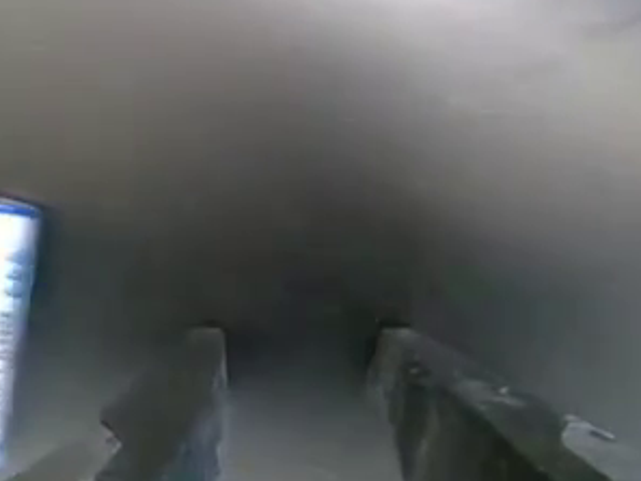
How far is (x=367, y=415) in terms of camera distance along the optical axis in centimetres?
9.8

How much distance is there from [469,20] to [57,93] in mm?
53

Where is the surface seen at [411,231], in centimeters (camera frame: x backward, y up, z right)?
(-9.4, 0.1, 1.2)

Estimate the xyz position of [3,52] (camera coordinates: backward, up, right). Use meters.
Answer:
(-0.083, 0.023, -0.040)

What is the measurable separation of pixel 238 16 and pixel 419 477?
0.065m

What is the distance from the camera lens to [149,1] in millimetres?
85

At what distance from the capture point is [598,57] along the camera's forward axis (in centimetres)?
9.4

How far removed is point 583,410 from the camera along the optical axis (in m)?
0.102

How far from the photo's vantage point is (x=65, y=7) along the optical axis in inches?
3.29

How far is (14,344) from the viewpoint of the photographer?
0.289 feet

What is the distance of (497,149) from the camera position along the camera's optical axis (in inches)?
3.70

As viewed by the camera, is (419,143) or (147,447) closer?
(147,447)

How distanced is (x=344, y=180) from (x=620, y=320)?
43mm

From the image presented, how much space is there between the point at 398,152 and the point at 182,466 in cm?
4.7

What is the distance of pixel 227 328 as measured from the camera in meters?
0.093

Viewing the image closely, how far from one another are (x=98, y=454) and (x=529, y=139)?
0.215ft

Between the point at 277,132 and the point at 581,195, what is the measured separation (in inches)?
1.61

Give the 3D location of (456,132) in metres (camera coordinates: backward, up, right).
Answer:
(-0.093, 0.014, 0.017)

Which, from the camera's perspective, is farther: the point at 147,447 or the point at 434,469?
the point at 434,469

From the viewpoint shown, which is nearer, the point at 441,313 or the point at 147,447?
the point at 147,447

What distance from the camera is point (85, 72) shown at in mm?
85
